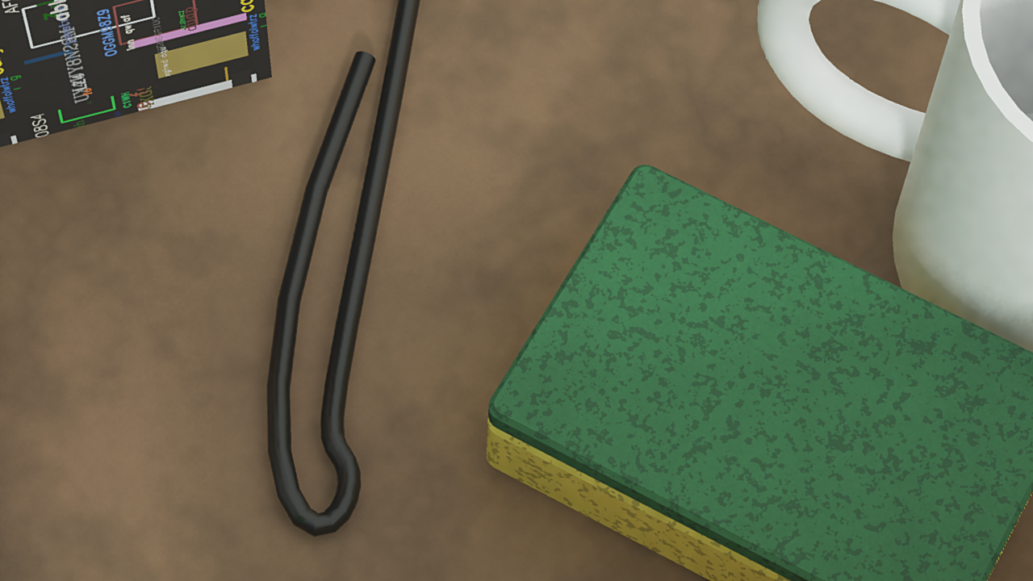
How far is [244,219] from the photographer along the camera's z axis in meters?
0.56

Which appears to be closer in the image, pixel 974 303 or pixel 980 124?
pixel 980 124

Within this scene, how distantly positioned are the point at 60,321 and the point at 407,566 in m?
0.09

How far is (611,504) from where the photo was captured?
515mm

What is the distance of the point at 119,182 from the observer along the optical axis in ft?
1.83

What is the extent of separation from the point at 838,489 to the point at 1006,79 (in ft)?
0.33

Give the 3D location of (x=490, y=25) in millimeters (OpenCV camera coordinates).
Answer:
(-5, -55, 578)

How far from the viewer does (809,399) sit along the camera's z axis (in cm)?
51.2

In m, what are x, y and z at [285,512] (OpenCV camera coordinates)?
(-0.044, 0.042, 0.526)

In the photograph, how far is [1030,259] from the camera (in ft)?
1.64

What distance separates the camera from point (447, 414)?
53.7cm

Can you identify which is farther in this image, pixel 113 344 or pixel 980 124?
pixel 113 344

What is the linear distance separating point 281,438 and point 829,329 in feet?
0.35

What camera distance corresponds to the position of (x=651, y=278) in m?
0.52

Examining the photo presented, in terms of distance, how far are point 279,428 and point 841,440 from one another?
10.7cm

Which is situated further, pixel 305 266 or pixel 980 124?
pixel 305 266

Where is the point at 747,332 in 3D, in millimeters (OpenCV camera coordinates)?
(43, 8, 518)

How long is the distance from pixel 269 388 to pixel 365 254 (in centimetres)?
3.4

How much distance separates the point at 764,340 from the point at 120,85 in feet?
0.46

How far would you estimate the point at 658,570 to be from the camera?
0.52m

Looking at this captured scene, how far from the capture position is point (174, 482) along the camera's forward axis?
528mm
